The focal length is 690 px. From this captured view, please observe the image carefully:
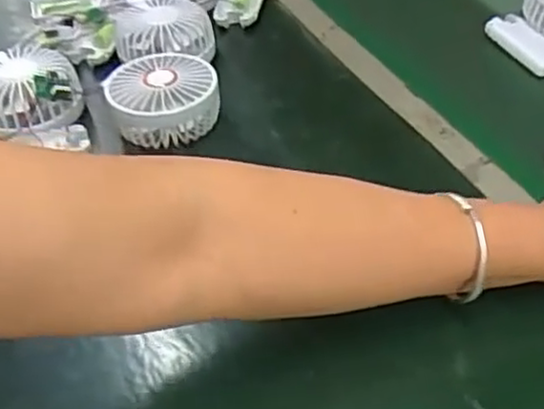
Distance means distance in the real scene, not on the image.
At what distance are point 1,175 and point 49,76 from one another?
303 millimetres

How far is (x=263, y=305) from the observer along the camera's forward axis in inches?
14.50

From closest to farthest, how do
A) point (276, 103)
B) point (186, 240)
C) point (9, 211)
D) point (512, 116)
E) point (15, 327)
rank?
point (9, 211), point (15, 327), point (186, 240), point (276, 103), point (512, 116)

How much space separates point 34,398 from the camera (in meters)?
0.401

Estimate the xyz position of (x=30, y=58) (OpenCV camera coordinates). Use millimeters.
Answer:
(-198, -120, 580)

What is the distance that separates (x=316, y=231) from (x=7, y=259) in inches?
5.89

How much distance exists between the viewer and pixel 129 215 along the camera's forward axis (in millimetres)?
303

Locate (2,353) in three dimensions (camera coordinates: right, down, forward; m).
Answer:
(-0.158, 0.087, 0.421)

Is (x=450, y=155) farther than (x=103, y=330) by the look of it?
Yes

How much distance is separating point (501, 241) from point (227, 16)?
1.289 feet

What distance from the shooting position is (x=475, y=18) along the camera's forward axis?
0.789m

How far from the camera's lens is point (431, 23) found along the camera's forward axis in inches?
32.99

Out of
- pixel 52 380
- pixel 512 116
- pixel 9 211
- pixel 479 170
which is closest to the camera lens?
pixel 9 211

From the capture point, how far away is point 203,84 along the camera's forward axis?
0.545 m

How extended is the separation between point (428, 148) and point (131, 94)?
0.785 feet

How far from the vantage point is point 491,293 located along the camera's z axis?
424mm

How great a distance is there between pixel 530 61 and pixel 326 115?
8.07 inches

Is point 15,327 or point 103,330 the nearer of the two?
point 15,327

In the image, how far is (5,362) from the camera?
1.370 ft

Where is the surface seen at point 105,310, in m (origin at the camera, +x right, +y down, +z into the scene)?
(-0.074, 0.047, 0.316)

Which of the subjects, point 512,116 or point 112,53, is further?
point 512,116

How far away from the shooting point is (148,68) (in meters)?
0.564

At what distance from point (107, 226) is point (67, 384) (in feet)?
0.499
